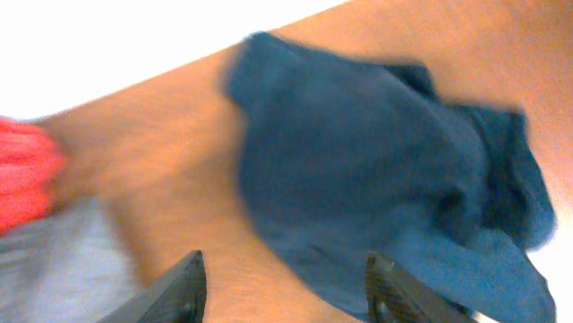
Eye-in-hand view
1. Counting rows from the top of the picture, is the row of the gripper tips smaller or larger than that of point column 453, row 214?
The row number is larger for the gripper tips.
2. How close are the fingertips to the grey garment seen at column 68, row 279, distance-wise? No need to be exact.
The grey garment seen at column 68, row 279 lies roughly 30 cm from the fingertips.
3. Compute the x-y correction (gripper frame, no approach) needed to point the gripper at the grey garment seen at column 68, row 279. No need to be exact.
To center the grey garment seen at column 68, row 279 on the tool axis, the gripper moves 21 cm left and 16 cm down.
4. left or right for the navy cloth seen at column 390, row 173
Horizontally, the navy cloth seen at column 390, row 173 is offset from the gripper to the right.
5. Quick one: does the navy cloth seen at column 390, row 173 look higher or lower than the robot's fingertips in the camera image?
The navy cloth seen at column 390, row 173 is higher in the camera image.
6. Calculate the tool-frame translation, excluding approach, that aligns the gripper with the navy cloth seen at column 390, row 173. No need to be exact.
The in-plane displacement from the gripper axis to the navy cloth seen at column 390, row 173 amounts to 11 cm right and 7 cm down.
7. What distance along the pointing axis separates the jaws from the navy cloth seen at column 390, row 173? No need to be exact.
Along the gripper's pointing direction, the navy cloth seen at column 390, row 173 lies ahead of the fingertips by 20 cm.
